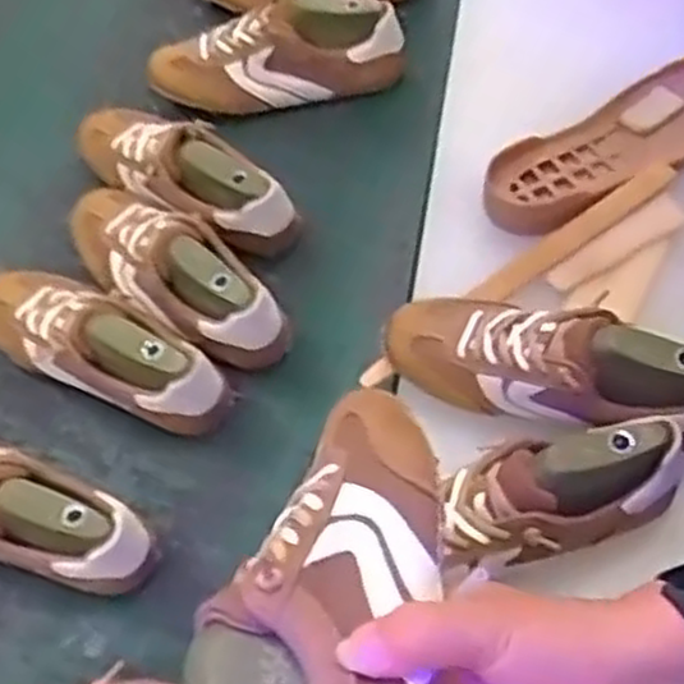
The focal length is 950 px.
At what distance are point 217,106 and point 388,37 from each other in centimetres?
18.5

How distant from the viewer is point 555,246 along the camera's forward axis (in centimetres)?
75.0

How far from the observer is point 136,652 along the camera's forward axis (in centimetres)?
70.1

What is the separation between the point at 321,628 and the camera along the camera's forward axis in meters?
0.367

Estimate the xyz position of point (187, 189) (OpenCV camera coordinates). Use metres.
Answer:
(-0.135, -0.134, 0.852)

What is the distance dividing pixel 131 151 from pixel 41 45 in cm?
23.3

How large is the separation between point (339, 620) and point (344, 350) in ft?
1.563

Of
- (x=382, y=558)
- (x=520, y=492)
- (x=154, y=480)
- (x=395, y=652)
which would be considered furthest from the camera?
(x=154, y=480)

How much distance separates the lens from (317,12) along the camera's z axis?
0.907 metres

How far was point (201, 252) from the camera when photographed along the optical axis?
77.4cm

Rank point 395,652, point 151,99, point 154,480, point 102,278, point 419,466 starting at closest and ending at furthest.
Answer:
point 395,652 < point 419,466 < point 154,480 < point 102,278 < point 151,99

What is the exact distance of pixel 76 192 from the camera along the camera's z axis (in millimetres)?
945

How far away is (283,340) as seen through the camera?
0.821 metres

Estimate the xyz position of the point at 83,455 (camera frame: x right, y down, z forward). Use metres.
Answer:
(-0.210, 0.093, 0.798)

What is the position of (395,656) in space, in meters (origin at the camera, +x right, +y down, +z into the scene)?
(0.020, 0.116, 0.350)

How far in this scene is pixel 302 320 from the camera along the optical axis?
2.756 ft

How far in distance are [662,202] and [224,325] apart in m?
0.370

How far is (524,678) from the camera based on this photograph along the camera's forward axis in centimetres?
36.0

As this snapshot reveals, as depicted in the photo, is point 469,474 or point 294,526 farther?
point 469,474

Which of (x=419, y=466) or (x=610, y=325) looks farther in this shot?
(x=610, y=325)

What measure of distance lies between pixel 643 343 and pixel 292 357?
0.326m

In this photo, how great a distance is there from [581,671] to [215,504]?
431mm

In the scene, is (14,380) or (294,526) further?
(14,380)
